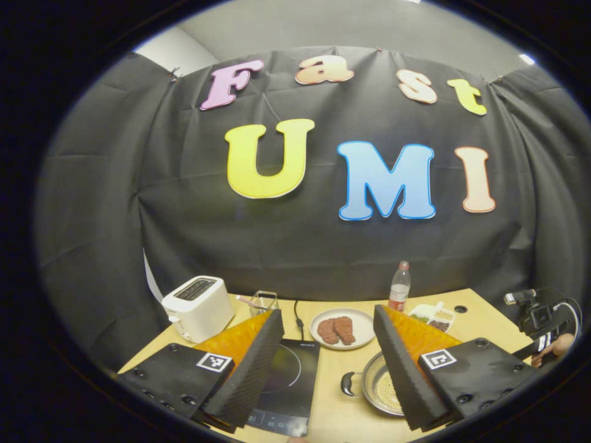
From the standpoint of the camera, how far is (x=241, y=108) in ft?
2.262

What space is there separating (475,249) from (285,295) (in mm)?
829

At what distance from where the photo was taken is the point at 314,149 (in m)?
0.648

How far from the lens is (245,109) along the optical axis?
68.6 cm

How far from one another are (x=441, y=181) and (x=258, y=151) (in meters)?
0.690

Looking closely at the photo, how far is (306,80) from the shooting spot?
64.4 centimetres

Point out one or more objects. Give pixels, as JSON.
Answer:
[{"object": "cooktop", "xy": [286, 381]}, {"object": "pot", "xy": [378, 387]}]

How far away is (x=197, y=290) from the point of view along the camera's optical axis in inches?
21.37

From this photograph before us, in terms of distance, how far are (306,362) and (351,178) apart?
63.5 cm

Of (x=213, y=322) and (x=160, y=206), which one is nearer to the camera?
(x=213, y=322)

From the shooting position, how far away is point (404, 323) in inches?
3.92

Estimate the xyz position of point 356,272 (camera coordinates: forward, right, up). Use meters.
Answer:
(0.673, 0.221, -0.213)

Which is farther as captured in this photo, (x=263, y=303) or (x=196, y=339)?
(x=263, y=303)

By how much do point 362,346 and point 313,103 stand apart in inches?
37.90

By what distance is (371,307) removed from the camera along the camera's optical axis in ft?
2.073

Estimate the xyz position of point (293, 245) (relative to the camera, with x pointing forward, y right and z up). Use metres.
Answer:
(0.705, -0.009, -0.100)

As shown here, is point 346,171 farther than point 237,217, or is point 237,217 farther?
point 237,217

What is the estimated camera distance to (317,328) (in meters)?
0.528
